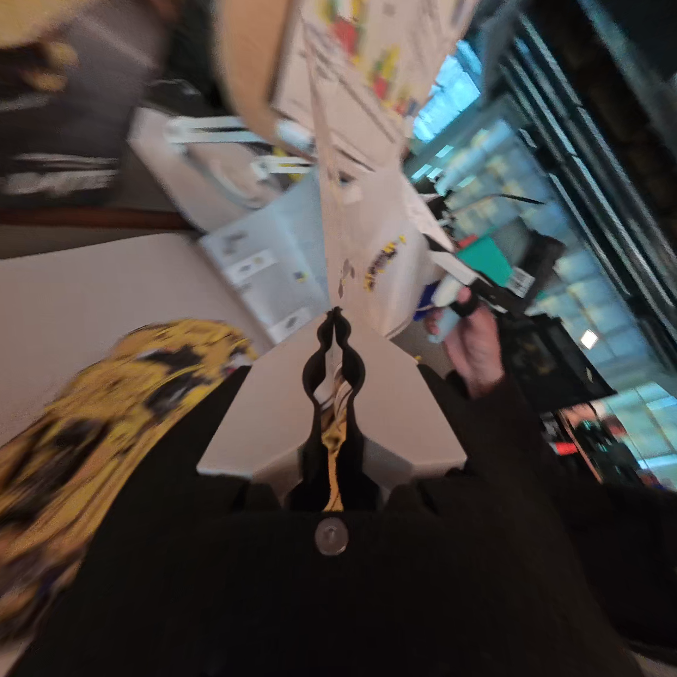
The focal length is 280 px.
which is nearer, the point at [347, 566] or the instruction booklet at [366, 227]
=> point at [347, 566]
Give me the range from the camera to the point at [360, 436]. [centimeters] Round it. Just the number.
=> 7
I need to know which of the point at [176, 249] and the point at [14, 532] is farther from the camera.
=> point at [176, 249]
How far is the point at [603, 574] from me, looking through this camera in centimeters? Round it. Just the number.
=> 35
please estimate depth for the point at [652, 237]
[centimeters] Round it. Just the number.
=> 416
